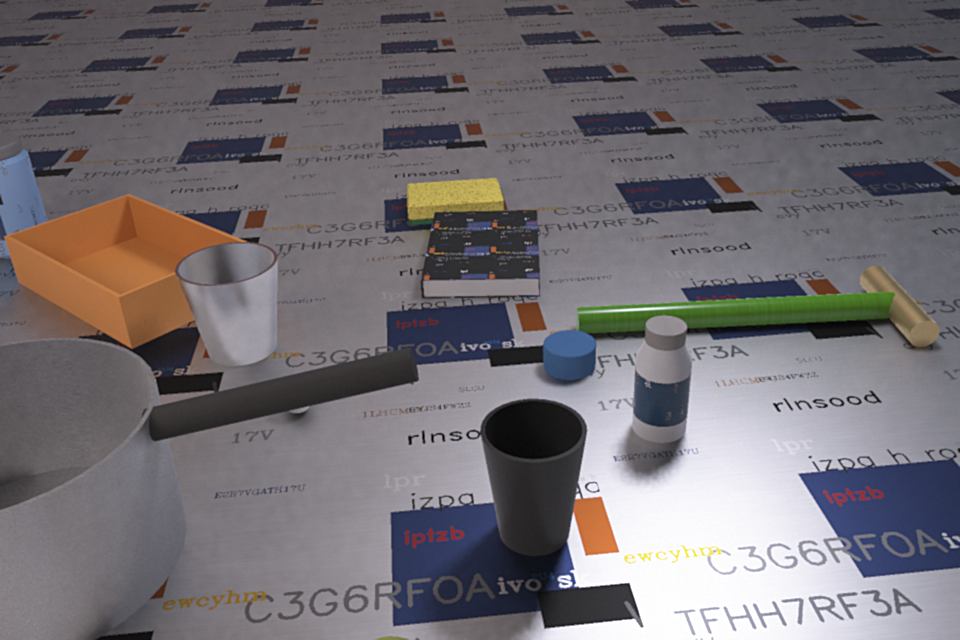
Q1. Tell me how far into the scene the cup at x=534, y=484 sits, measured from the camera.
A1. 22.4 inches

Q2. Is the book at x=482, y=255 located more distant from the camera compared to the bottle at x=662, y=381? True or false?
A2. True

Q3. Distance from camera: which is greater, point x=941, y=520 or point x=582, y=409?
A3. Point x=582, y=409

